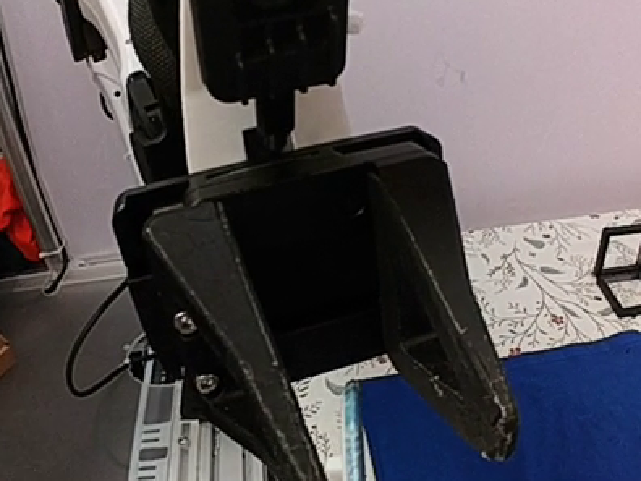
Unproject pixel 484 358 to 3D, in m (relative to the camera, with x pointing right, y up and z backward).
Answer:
(0.033, -0.024, -0.107)

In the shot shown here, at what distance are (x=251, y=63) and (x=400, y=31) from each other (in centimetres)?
56.4

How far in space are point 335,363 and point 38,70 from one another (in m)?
0.615

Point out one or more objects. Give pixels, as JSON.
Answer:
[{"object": "brooch", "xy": [353, 455]}]

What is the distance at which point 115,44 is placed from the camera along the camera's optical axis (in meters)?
0.361

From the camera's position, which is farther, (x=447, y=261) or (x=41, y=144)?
(x=41, y=144)

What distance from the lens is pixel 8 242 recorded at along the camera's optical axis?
2.319 feet

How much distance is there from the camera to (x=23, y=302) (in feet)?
2.277

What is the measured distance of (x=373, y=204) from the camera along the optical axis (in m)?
0.150

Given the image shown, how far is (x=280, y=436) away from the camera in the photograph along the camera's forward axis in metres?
0.098

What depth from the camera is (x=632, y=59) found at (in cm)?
67.3

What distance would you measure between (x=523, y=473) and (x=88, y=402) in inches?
17.36

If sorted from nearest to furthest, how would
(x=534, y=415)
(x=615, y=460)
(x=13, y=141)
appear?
(x=615, y=460), (x=534, y=415), (x=13, y=141)

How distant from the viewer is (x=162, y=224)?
0.431ft

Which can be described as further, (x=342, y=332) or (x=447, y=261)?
(x=342, y=332)

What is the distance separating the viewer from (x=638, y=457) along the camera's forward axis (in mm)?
415

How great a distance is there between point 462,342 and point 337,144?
0.079m

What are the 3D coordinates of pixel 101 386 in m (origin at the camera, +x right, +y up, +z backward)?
(-0.240, -0.158, -0.557)
